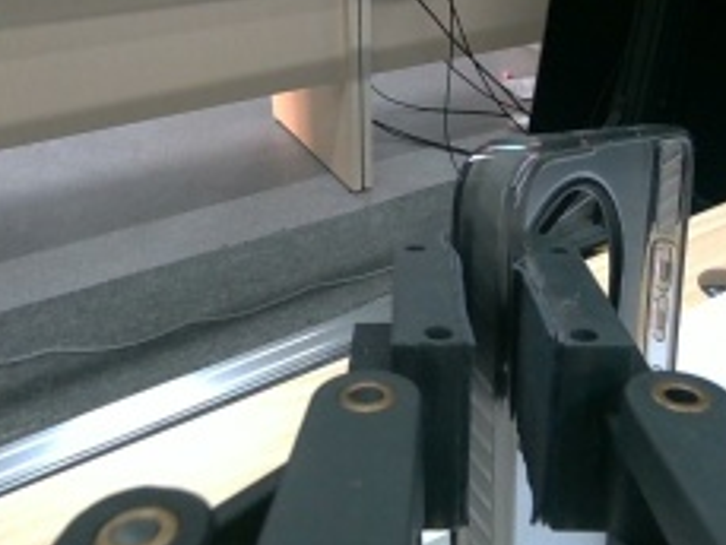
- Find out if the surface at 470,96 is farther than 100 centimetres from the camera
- Yes.
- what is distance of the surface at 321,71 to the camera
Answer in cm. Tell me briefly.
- The distance from the camera to the surface at 321,71 is 165.4 centimetres.
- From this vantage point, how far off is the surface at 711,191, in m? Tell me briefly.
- The surface at 711,191 has a depth from the camera of 1.416 metres.
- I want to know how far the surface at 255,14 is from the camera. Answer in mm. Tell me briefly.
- The distance from the camera to the surface at 255,14 is 1505 millimetres.
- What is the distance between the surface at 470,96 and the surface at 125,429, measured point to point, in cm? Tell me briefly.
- The surface at 125,429 lies at a distance from the surface at 470,96 of about 163.6 centimetres.
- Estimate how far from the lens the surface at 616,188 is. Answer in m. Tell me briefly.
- In camera coordinates, the surface at 616,188 has a depth of 0.121 metres.
